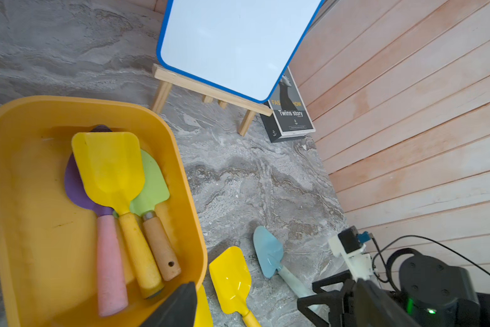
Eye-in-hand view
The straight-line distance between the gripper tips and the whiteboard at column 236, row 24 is 0.332 m.
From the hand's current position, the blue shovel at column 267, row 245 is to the left.
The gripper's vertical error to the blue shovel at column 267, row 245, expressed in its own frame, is 0.221 m down.
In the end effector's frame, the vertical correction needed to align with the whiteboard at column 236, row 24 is 0.127 m up.
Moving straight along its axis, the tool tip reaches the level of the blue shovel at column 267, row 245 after 0.241 m.
